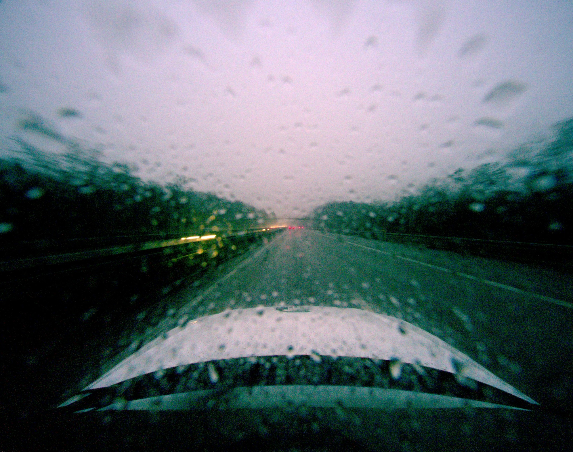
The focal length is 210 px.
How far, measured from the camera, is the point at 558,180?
30942mm

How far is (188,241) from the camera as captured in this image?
8.90 m

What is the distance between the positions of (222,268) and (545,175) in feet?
171

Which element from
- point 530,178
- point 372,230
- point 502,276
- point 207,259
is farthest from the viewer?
point 530,178

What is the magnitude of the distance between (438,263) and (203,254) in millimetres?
10346

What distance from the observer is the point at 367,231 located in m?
23.5

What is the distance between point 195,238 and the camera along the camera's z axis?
61.5 ft

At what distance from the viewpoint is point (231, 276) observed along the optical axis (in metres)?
6.80

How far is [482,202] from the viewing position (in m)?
32.6

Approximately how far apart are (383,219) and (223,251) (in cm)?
1781

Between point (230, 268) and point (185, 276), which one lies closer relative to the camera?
point (185, 276)

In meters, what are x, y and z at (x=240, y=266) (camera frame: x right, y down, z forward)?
(-2.01, 1.63, 8.55)

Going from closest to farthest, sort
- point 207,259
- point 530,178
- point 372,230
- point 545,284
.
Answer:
point 545,284, point 207,259, point 372,230, point 530,178

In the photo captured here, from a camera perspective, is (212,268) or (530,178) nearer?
(212,268)

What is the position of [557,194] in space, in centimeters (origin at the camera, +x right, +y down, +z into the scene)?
(3936, -440, 3159)

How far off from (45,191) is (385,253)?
148ft

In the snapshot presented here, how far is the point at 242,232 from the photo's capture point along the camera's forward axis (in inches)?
737

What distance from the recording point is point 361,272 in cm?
696

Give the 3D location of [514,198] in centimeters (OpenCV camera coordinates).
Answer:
(3136, -365, 3004)

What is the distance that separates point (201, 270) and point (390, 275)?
6019 millimetres

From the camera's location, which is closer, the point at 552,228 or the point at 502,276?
the point at 502,276

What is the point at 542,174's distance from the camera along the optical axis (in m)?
34.8

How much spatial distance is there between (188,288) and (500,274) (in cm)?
885
